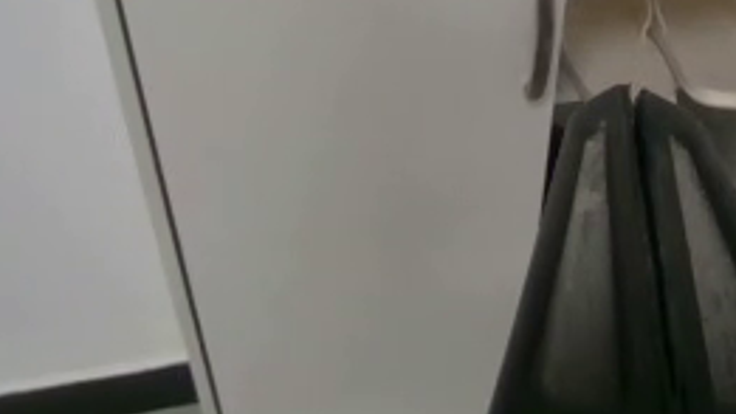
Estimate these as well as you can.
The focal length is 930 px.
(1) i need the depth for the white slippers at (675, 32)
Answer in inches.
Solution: 27.7
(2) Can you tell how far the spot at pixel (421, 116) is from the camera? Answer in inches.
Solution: 22.6
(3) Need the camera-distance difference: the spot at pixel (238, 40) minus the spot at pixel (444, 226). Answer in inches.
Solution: -5.4
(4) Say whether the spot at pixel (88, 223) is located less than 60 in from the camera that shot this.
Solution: yes
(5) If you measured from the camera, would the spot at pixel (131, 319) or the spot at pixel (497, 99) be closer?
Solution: spot at pixel (497, 99)
